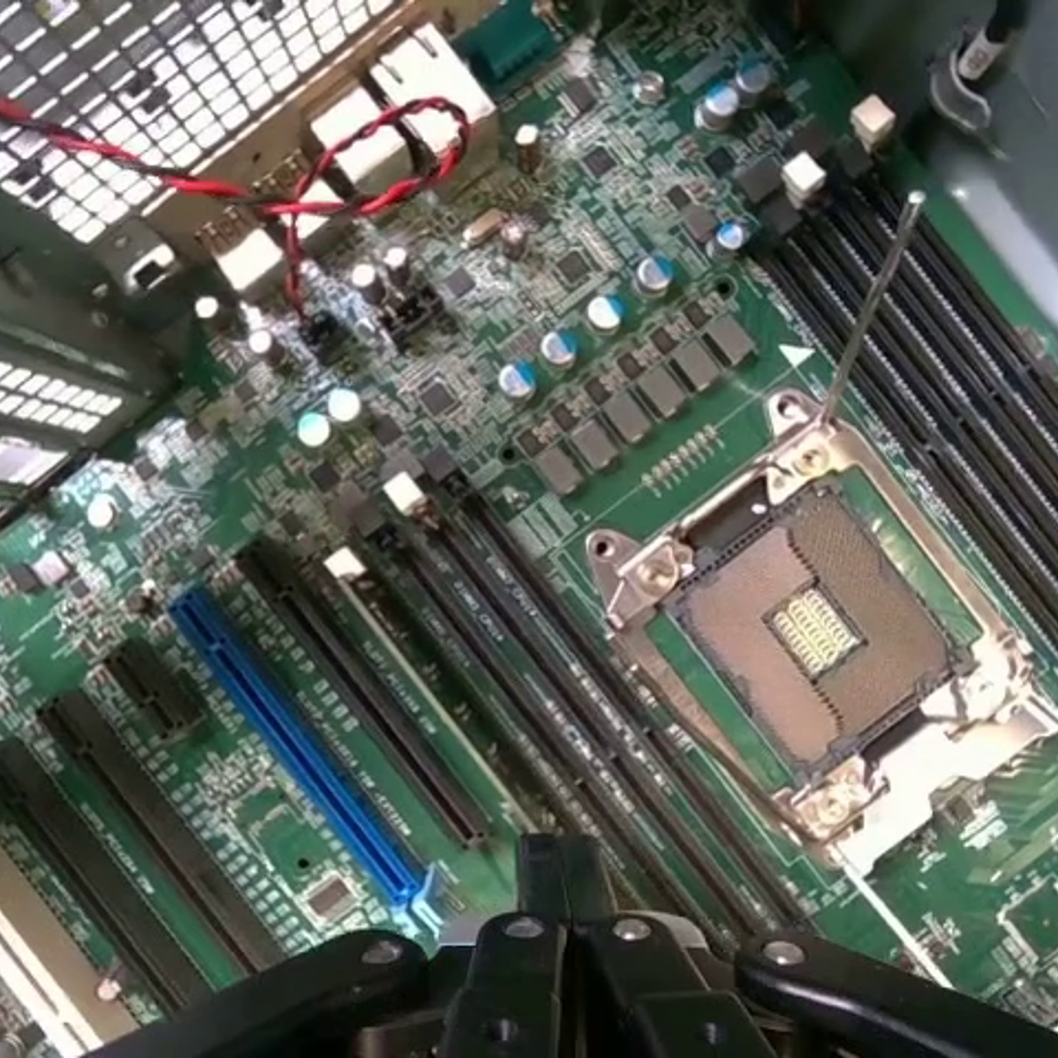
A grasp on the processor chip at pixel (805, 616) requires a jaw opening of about 0.049 m.
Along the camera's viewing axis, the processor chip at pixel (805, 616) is 0.212 m out.
